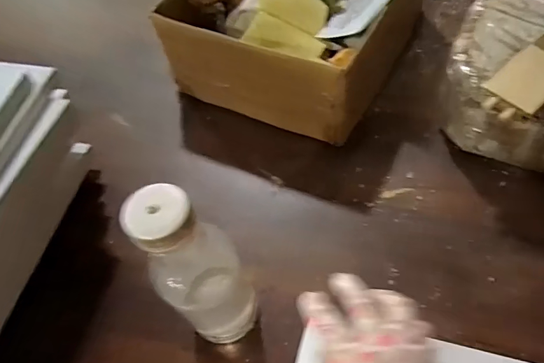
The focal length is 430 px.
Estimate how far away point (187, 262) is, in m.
0.309
